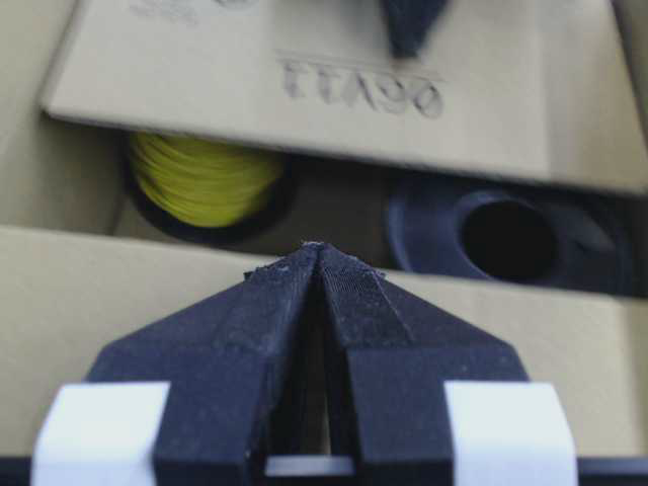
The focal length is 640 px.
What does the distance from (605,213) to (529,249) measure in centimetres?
3.0

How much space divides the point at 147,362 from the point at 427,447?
0.108ft

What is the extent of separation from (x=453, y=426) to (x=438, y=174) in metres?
0.159

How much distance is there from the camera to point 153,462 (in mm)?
63

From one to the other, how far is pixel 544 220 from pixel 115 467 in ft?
0.584

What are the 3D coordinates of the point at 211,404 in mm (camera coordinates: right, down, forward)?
(-11, 18, 69)

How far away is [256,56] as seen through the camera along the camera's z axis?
0.759ft

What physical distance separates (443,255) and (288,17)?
0.112 metres

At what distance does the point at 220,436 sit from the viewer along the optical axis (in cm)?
6.5

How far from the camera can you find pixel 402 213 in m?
0.207

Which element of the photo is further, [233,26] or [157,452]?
[233,26]

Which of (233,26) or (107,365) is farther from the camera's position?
(233,26)

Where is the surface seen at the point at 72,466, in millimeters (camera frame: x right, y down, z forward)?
(-24, 23, 64)

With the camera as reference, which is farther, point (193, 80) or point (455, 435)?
point (193, 80)

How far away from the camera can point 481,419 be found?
0.219ft

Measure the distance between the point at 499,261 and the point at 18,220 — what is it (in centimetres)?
15.4

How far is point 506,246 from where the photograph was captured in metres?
0.214

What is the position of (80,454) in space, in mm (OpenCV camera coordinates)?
(-23, 21, 64)

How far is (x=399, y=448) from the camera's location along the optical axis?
64mm

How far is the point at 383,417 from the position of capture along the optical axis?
6.8 cm

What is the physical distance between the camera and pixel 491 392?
70 mm
